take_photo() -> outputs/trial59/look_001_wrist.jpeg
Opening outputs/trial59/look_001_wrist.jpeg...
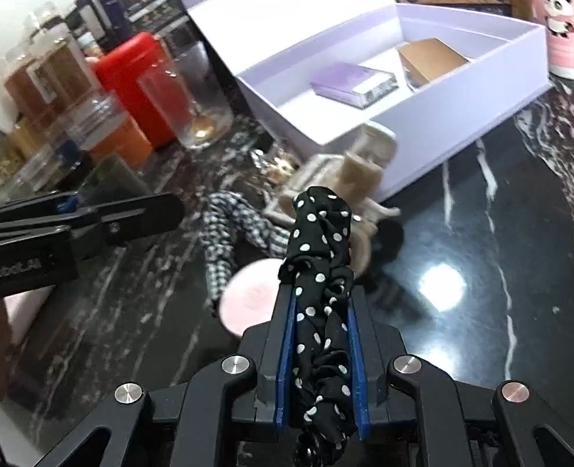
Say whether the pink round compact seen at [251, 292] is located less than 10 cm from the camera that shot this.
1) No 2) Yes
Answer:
1
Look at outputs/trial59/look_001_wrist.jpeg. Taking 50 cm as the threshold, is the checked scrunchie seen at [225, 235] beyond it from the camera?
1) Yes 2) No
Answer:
2
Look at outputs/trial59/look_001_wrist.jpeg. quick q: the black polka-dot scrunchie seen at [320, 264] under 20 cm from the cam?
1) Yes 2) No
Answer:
1
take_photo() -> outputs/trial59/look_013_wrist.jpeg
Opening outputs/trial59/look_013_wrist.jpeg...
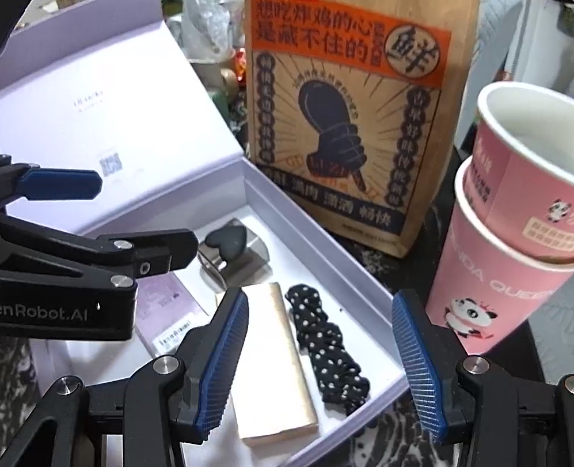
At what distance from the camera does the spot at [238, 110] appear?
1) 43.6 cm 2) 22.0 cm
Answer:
1
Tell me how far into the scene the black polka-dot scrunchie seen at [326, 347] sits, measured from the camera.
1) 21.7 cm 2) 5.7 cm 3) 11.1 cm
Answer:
1
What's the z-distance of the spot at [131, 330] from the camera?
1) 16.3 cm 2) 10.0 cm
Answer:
2
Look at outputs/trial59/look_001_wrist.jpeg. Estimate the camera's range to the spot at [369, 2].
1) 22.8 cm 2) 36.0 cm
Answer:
2
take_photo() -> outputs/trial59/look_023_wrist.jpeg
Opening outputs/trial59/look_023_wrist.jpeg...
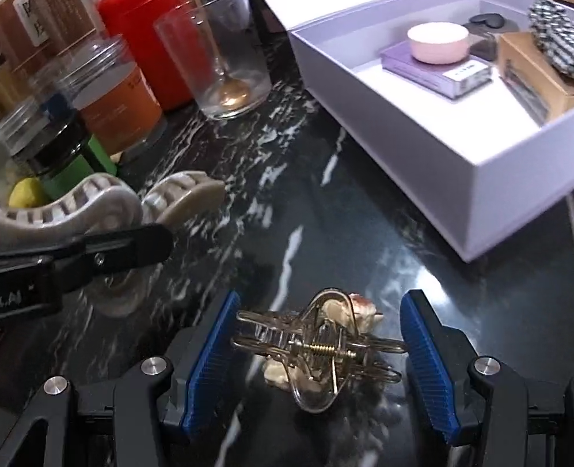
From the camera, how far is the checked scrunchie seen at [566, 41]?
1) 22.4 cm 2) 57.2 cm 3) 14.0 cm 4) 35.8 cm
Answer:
3
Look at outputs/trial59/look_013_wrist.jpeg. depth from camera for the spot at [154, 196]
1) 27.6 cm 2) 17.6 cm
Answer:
1
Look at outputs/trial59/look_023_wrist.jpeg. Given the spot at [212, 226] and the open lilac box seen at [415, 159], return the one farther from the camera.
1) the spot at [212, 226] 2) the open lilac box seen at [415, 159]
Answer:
1
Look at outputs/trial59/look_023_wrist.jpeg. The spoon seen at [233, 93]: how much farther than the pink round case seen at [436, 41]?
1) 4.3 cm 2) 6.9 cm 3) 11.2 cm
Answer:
2
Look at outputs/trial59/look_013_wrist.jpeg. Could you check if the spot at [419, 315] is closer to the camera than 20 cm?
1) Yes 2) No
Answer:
1
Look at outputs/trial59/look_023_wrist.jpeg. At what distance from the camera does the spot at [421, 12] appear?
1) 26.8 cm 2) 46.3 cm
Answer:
1
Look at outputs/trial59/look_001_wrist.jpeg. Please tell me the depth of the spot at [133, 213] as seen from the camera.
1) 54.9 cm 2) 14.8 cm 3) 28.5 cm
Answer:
2
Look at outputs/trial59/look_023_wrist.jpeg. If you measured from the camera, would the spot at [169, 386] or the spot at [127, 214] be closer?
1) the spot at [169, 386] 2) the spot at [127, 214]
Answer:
1
